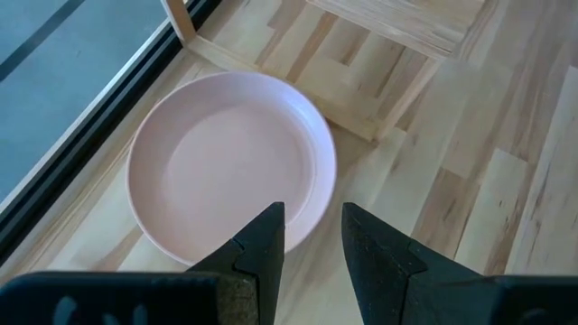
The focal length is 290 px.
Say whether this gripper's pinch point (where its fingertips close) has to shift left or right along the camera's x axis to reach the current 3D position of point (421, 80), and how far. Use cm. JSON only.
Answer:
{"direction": "right", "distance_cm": 7.8}

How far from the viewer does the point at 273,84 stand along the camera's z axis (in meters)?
0.30

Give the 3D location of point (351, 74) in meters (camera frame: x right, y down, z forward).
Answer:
(0.070, -0.104, 0.336)

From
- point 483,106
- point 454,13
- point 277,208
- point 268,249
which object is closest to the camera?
point 268,249

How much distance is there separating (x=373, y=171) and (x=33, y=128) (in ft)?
5.03

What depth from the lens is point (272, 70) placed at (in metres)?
0.34

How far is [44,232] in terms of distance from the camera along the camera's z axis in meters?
0.28

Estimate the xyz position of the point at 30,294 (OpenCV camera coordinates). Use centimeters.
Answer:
(-3.1, 1.6, 3.5)

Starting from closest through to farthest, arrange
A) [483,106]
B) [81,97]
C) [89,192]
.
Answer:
[89,192], [483,106], [81,97]

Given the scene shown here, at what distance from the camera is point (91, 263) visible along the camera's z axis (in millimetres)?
269

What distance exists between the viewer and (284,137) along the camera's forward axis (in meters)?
0.31

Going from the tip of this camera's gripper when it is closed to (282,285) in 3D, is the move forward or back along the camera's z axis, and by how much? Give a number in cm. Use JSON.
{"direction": "forward", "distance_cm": 15.4}

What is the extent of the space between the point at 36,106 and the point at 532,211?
171.7 cm

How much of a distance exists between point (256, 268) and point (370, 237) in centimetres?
3.4

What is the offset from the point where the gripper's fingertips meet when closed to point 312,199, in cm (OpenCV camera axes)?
(1.1, 1.3, 16.5)

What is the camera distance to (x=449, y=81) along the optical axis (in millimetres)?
334

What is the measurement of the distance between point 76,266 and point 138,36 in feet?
4.78

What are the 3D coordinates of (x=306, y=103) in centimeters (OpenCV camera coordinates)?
(1.6, -6.2, 29.4)

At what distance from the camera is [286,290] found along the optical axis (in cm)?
26.3

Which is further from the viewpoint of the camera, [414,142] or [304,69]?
[304,69]

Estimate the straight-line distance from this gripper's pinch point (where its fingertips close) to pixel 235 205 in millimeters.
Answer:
190

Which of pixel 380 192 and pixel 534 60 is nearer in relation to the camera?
pixel 380 192

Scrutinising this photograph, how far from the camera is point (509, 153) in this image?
305 mm

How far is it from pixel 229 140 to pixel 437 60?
206 millimetres

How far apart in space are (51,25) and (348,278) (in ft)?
6.13

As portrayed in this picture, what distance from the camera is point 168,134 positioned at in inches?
11.78
